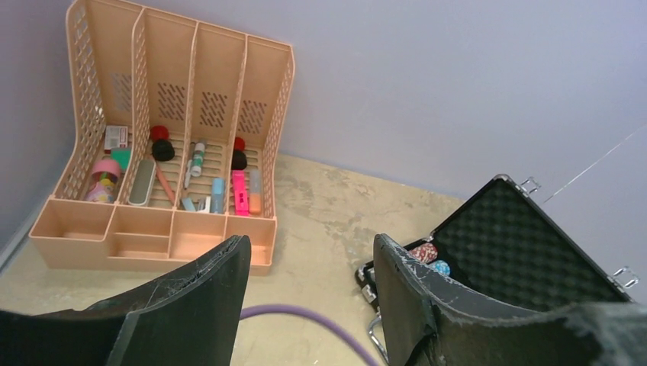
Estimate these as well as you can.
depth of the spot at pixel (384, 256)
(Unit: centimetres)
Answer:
12.2 centimeters.
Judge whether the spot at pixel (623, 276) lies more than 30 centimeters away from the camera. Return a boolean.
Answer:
True
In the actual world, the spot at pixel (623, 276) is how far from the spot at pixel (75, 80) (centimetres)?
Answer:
91.3 centimeters.
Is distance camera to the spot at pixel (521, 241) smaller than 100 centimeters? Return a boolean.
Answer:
True
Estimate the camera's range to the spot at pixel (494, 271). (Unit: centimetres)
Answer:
64.3 centimeters.
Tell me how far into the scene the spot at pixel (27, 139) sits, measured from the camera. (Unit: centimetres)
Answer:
50.5 centimeters.
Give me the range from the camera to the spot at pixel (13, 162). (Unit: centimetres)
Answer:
48.4 centimeters.
